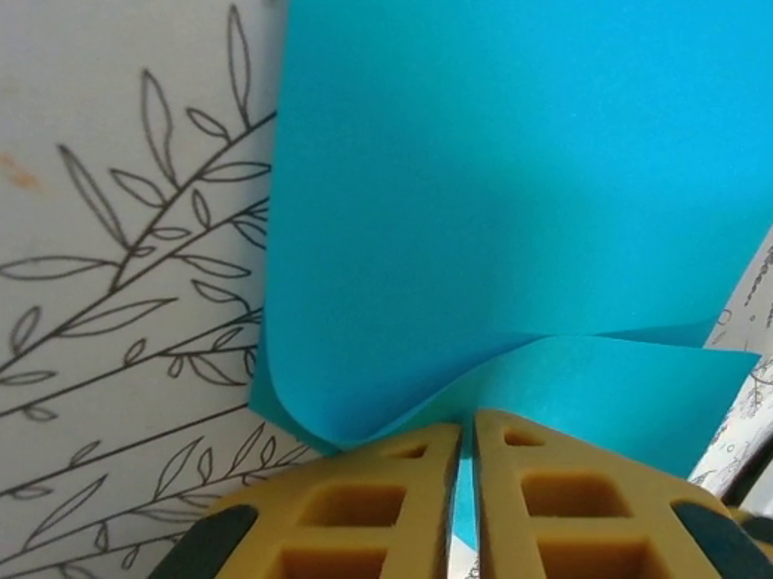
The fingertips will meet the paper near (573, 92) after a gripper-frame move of fourteen millimetres right, fifty-five millimetres up and three millimetres forward.
